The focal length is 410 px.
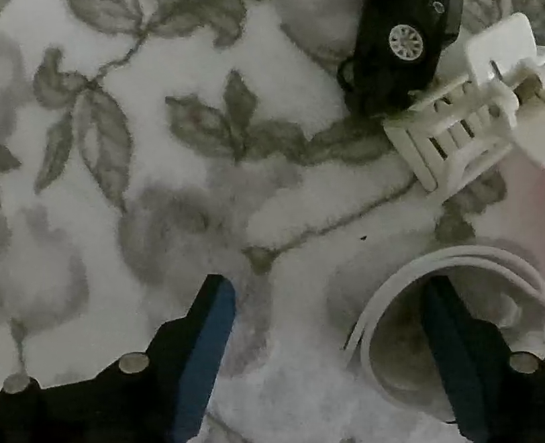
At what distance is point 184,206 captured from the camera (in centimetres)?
12.6

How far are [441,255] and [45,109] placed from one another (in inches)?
5.70

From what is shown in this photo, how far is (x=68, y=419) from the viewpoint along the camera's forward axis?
0.231ft

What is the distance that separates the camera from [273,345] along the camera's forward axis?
0.12 metres

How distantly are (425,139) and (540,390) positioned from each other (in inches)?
2.61

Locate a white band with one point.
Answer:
[393,302]

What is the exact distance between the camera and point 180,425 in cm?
7.4

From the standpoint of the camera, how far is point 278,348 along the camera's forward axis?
124 millimetres

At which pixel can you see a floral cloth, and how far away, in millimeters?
(71, 94), 130 millimeters

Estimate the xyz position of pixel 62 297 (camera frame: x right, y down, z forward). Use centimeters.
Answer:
(-7.3, 2.7, 12.9)

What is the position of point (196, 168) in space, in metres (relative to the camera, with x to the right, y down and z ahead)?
(-0.024, -0.016, 0.126)

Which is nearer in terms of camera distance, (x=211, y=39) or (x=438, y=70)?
(x=438, y=70)

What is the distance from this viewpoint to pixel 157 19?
128mm

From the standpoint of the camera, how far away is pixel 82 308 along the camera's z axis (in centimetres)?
12.9

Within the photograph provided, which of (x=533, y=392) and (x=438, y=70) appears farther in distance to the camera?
(x=438, y=70)

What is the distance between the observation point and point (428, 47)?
0.300 ft

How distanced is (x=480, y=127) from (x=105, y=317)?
125 mm

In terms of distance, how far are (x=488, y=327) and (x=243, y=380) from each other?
7.6cm

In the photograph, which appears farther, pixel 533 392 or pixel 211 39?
pixel 211 39
